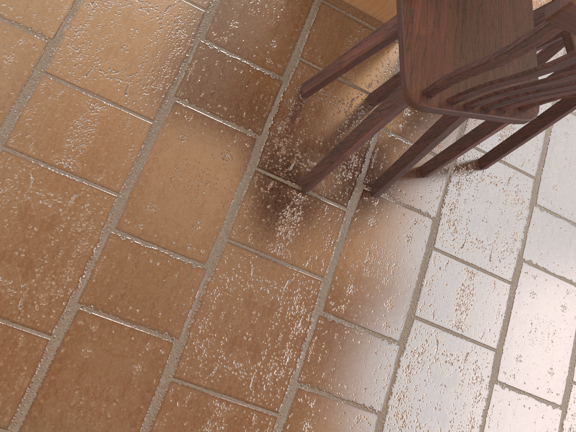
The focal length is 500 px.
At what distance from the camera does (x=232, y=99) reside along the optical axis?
6.38 ft

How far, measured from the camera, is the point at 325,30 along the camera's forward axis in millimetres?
2124

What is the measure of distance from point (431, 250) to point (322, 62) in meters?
0.91

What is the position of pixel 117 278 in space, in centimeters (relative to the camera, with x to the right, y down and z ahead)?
(-58, 22, 171)

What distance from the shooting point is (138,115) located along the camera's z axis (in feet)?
6.00

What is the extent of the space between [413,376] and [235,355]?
719mm

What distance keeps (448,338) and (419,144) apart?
33.8 inches

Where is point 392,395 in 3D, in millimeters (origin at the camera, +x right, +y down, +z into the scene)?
(403, 694, 1927)

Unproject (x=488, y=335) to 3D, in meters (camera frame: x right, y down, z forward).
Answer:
(0.84, 0.50, 2.10)

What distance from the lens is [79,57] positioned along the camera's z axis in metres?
1.80

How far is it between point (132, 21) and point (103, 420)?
4.67ft

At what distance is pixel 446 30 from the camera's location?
123cm

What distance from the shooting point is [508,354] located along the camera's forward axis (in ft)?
6.93

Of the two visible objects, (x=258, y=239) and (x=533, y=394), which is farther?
(x=533, y=394)

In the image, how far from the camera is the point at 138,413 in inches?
65.2

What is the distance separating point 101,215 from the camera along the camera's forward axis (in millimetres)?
1732

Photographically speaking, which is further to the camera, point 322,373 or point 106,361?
point 322,373

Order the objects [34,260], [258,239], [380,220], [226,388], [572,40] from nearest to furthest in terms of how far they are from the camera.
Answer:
[572,40], [34,260], [226,388], [258,239], [380,220]

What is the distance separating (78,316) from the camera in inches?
65.2

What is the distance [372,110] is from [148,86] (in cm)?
92

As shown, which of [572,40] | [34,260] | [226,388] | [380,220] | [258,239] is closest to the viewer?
[572,40]

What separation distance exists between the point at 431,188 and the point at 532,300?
2.21ft
